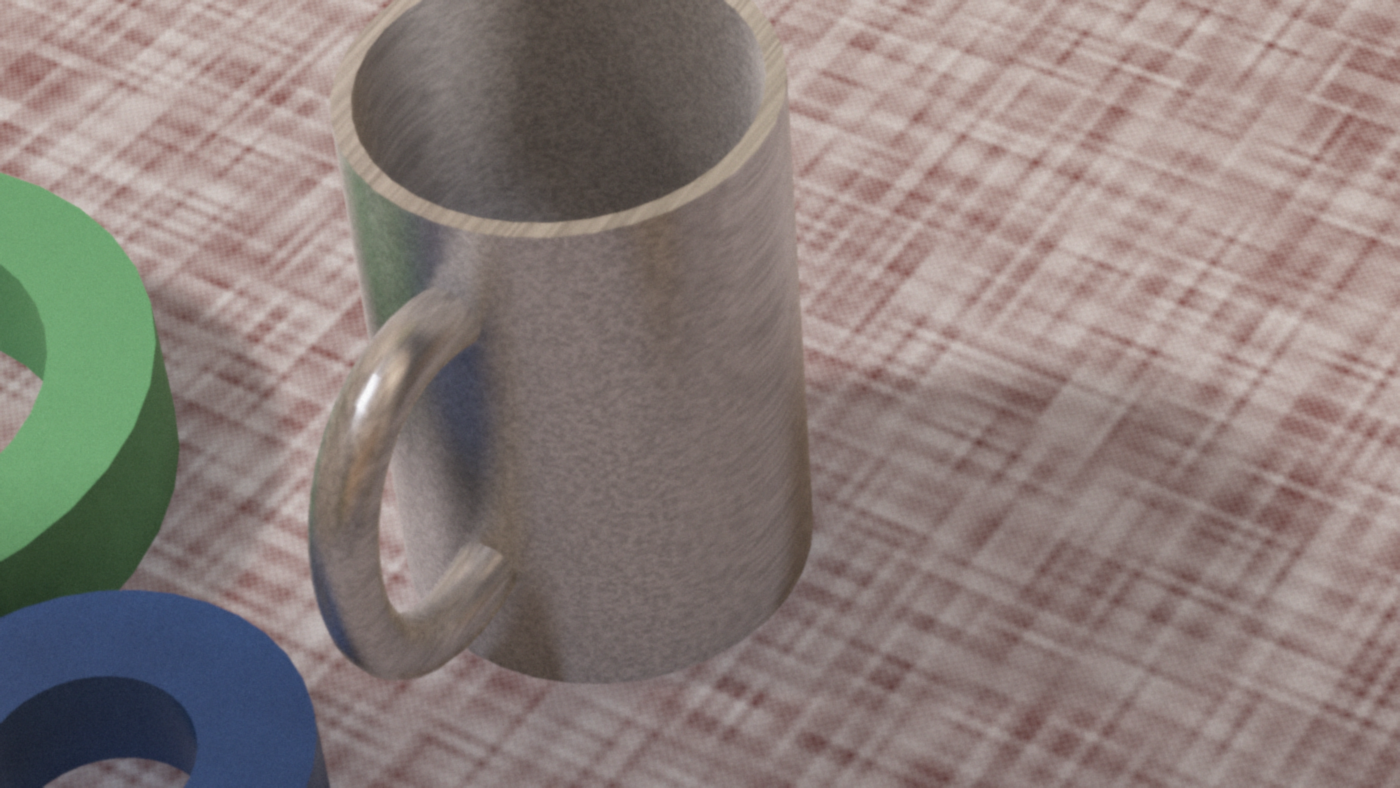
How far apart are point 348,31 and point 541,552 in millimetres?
173

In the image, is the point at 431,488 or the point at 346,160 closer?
the point at 346,160

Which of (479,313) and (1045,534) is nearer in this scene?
(479,313)

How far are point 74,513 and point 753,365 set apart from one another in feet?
0.367

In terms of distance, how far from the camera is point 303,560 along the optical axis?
0.584 metres

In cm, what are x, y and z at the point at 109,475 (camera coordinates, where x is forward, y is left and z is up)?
(56.9, 9.3, -1.3)

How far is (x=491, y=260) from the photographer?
50.1 cm

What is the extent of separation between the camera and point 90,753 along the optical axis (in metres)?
0.554

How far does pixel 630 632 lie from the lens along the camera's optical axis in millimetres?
553

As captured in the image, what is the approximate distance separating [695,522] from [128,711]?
9.1 cm

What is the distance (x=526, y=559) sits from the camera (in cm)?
54.4

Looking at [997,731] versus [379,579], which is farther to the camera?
[997,731]

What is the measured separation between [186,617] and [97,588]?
0.102 feet

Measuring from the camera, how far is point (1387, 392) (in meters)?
0.596

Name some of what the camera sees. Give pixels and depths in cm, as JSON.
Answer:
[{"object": "mug", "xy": [567, 347], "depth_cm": 51.1}]

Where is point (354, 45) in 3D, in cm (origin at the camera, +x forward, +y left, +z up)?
(52.9, 5.0, 5.1)

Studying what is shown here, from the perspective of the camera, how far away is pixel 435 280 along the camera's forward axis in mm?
509

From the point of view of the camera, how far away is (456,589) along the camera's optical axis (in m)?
0.541
